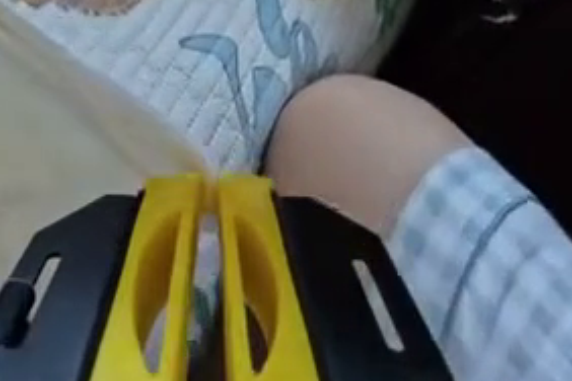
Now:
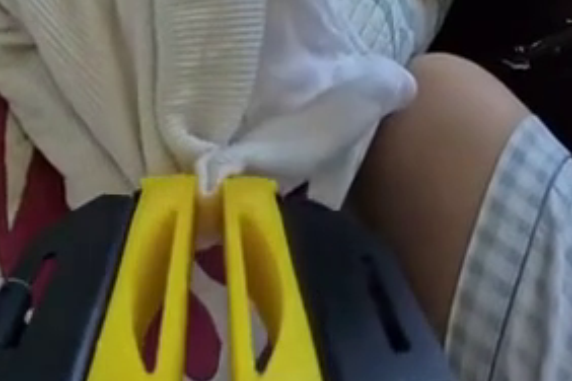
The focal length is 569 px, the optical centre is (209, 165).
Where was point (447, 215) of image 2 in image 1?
hidden
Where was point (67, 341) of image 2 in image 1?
on the gripper
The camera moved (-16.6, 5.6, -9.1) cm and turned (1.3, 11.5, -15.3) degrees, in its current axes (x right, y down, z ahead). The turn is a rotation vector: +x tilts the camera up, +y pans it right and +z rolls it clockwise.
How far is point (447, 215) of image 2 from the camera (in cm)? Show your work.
In image 1: hidden, so can't triangulate
Estimated depth ≈ 33.3 cm
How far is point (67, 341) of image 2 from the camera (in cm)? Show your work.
In image 1: it moves with the camera, so can't triangulate
Estimated depth ≈ 8.0 cm
